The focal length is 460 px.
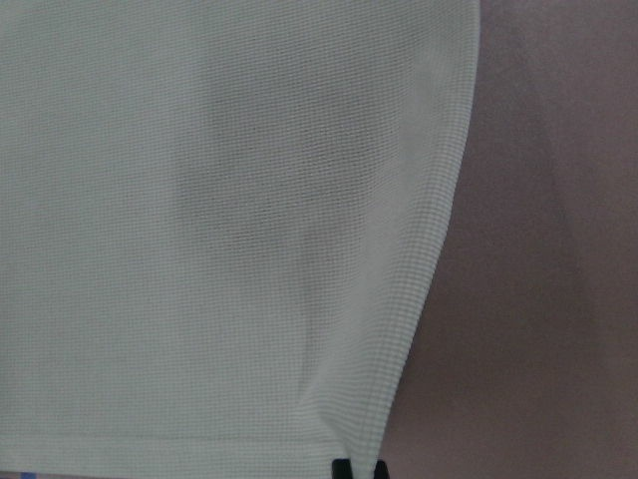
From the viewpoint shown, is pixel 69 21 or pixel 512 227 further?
pixel 69 21

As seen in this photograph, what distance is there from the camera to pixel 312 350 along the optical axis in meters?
0.22

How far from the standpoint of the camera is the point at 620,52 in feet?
0.66

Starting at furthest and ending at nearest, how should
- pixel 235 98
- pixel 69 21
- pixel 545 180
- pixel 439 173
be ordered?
1. pixel 69 21
2. pixel 235 98
3. pixel 545 180
4. pixel 439 173

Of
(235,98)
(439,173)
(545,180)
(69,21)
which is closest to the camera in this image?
(439,173)

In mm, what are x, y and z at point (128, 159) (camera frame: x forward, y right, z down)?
(245, -102, -42)

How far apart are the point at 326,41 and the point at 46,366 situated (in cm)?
22.5

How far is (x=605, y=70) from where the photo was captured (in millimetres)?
203

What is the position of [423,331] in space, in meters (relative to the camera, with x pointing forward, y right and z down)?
(0.211, 0.047, 0.043)

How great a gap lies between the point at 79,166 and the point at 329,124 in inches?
5.50

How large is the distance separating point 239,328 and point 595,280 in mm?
162

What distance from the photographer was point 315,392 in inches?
8.18

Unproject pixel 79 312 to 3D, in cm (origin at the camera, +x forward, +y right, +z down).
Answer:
(24.5, -12.8, 4.0)

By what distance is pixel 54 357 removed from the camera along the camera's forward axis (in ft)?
0.81

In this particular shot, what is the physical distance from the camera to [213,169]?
0.23 metres

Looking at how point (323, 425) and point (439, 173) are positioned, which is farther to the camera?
point (323, 425)

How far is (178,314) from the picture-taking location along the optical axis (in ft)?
0.76

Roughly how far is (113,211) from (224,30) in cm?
11.1

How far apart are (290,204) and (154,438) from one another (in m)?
0.14

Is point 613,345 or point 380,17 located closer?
point 613,345

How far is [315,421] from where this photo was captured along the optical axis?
8.28 inches

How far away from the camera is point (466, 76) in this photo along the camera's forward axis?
0.20 meters

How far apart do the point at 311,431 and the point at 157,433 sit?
80 mm
